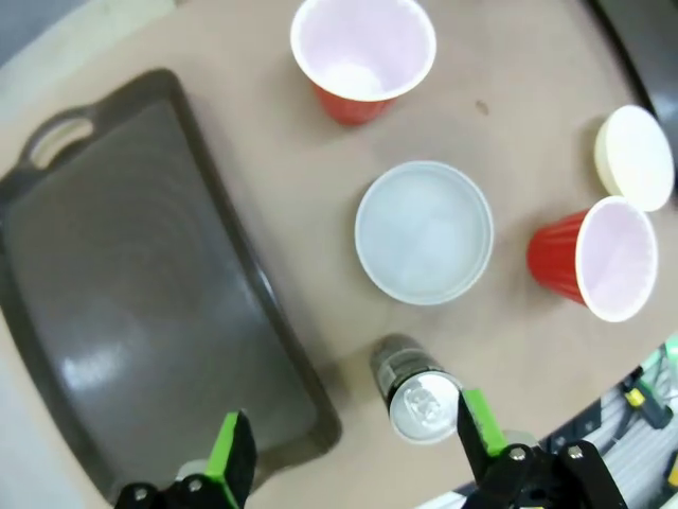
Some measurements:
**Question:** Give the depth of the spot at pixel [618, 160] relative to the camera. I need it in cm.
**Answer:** The depth is 31.4 cm.

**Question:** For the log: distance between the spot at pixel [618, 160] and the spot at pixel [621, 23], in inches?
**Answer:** roughly 11.6 in

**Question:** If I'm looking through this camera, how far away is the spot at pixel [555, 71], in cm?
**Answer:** Looks like 36.2 cm.

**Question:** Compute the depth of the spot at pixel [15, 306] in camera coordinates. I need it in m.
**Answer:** It's about 0.291 m away.

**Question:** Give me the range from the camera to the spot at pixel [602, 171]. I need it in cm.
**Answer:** It's 33.9 cm away.

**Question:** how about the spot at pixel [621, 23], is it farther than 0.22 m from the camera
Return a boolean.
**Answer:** true

